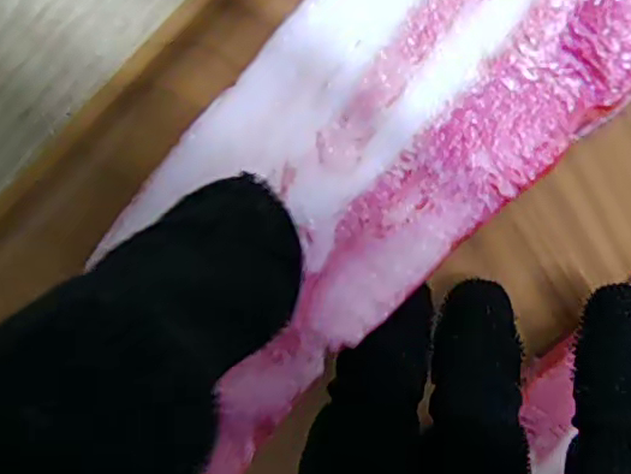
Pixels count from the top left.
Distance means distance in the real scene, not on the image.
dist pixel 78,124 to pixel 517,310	11.1 cm
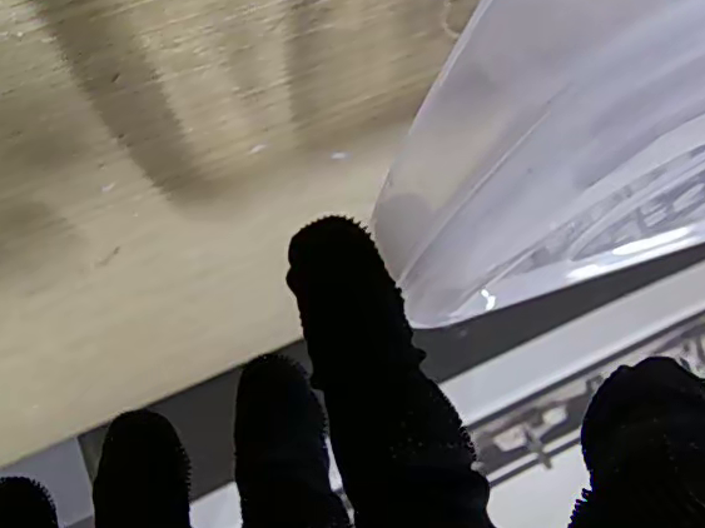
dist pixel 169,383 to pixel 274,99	28.8 cm
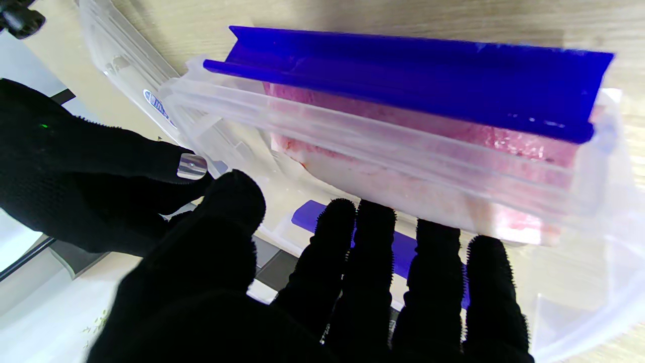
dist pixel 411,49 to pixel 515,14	4.0 cm
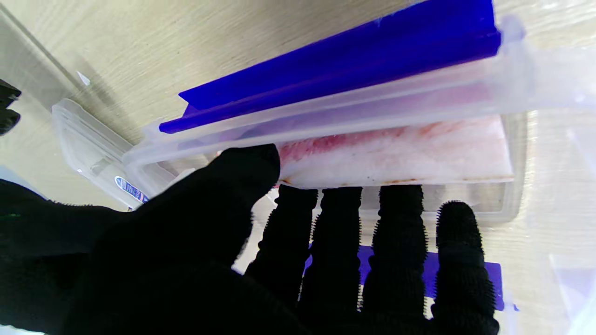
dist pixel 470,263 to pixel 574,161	7.7 cm
